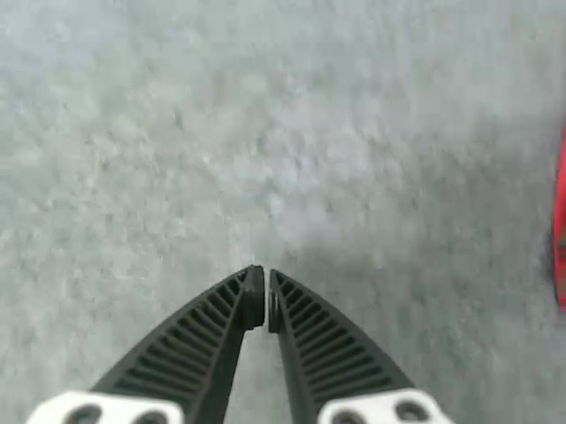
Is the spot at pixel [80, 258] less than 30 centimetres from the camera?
yes
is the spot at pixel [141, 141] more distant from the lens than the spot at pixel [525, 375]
yes
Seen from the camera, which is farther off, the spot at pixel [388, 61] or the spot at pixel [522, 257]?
the spot at pixel [388, 61]
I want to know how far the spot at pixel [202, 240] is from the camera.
16.8 centimetres
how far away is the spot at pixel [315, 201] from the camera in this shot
17.3 centimetres
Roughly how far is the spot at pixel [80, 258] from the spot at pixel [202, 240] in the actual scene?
5.1 centimetres
